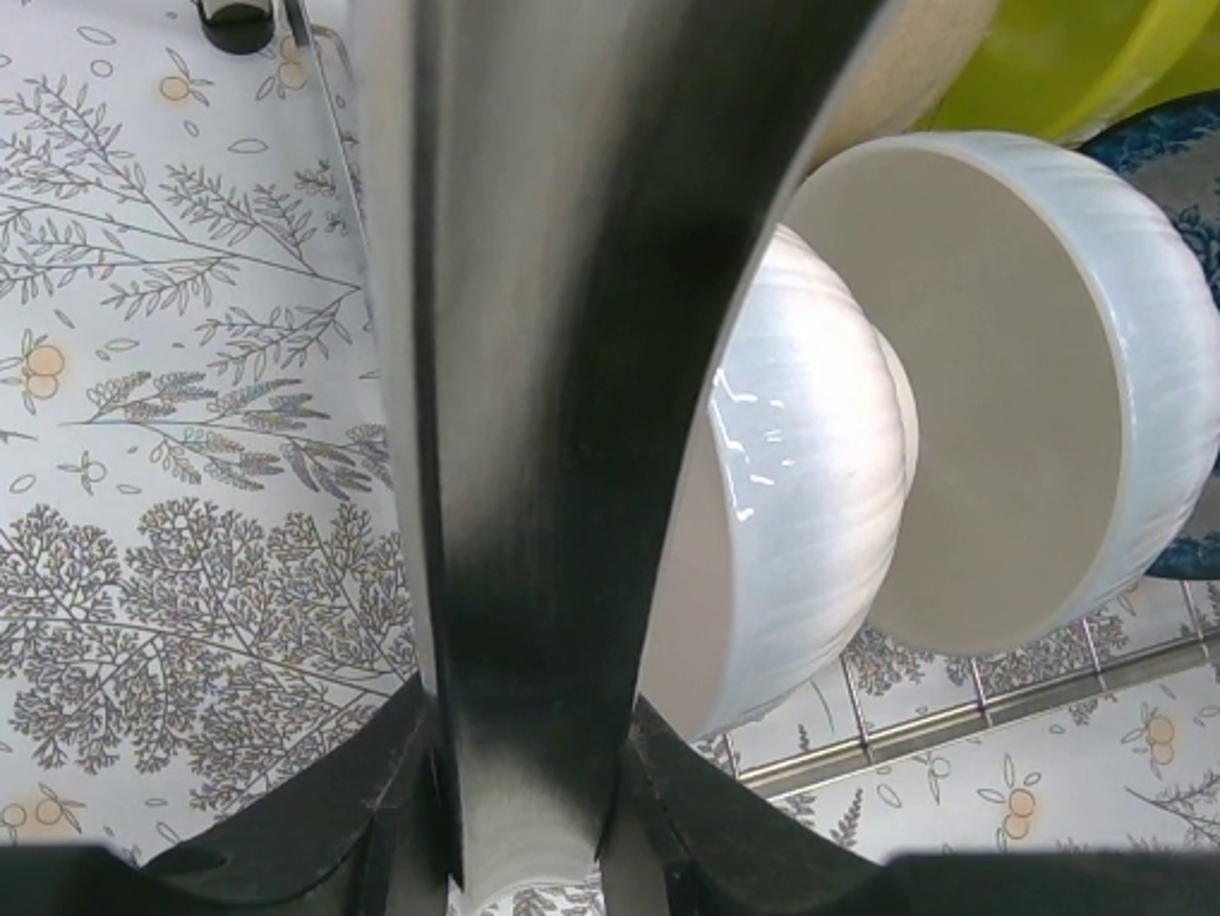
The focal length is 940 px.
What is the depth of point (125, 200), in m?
0.29
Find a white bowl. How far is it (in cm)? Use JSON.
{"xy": [1043, 305], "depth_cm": 17.1}
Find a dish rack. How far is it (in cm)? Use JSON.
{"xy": [868, 749], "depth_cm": 30.3}
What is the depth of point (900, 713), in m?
0.31
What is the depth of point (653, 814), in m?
0.09
